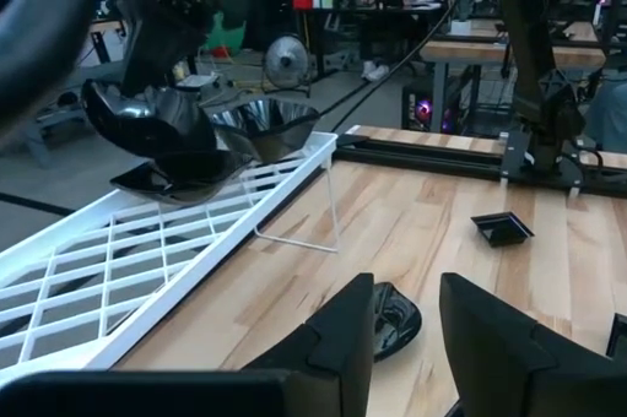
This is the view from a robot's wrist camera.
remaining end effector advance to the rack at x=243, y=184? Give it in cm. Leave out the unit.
25.9

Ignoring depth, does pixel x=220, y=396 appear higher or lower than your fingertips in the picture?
lower

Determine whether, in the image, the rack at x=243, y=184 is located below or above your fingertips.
above

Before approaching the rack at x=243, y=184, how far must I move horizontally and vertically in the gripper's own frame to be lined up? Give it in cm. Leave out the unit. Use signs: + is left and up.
[13.0, -3.4]

